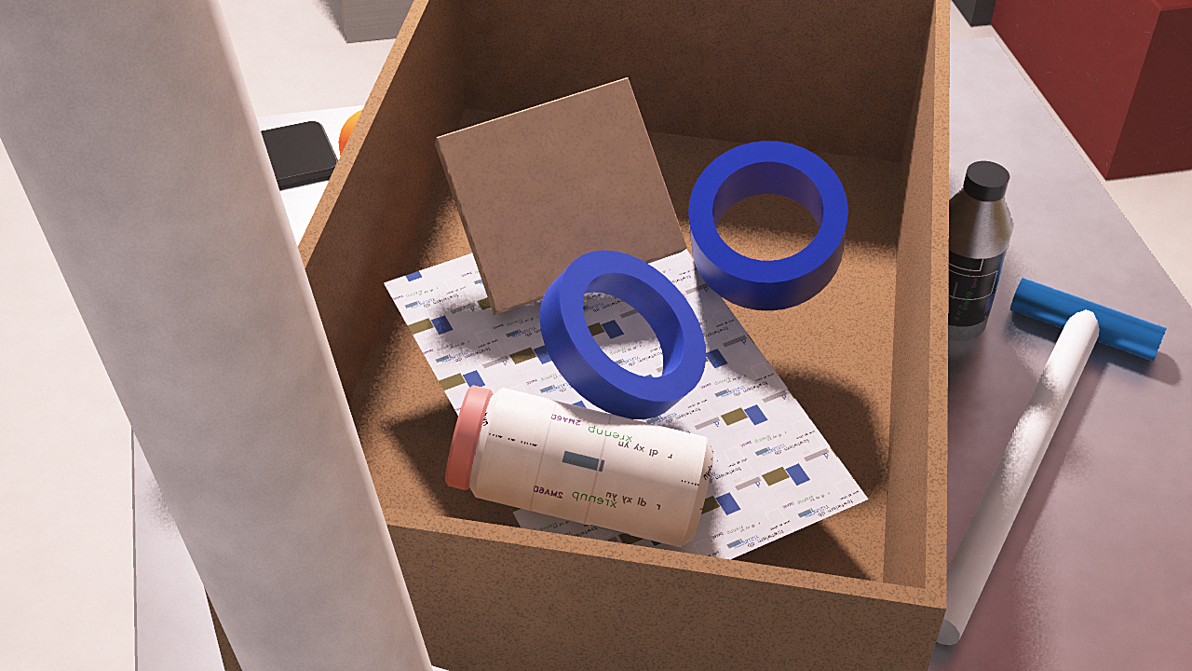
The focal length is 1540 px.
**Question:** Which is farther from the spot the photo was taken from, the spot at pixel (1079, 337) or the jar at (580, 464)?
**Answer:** The spot at pixel (1079, 337) sits farther back.

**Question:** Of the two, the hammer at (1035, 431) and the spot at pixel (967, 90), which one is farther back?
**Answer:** That's the spot at pixel (967, 90).

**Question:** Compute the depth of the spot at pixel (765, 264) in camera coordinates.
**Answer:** I'd estimate 104.4 centimetres.

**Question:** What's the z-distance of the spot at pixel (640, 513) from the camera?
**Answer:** That's 91.3 centimetres.

